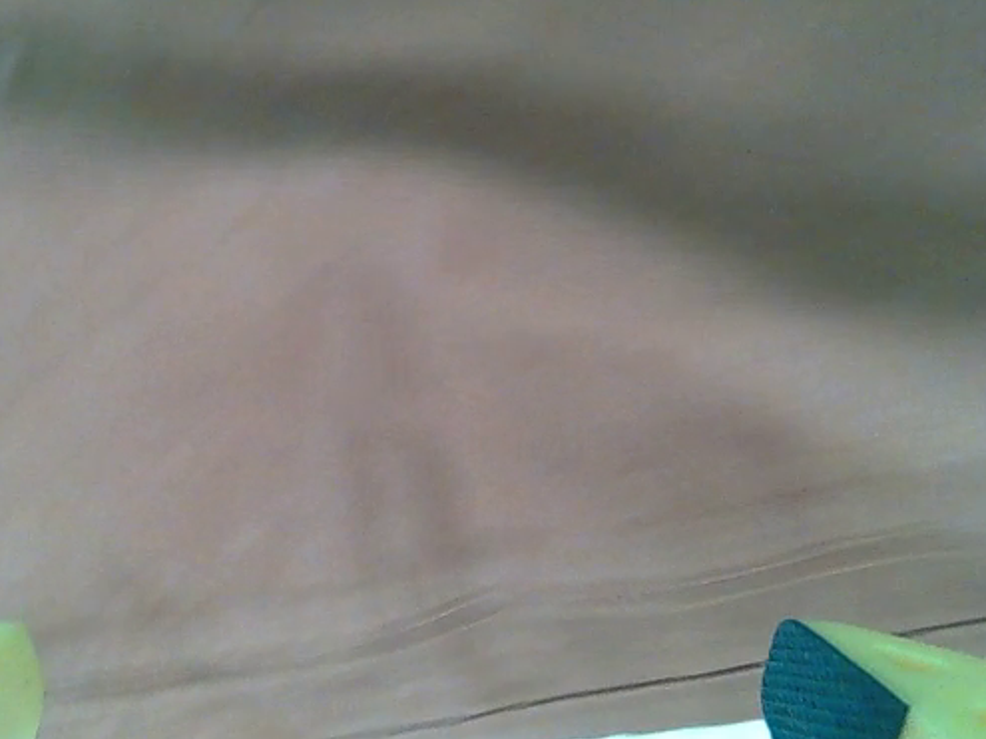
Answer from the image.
The fingertips would come level with the brown cloth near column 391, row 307 after a forward move of 9.8 centimetres.
To line the gripper up with the brown cloth in its own frame, it must move 0.6 centimetres up.
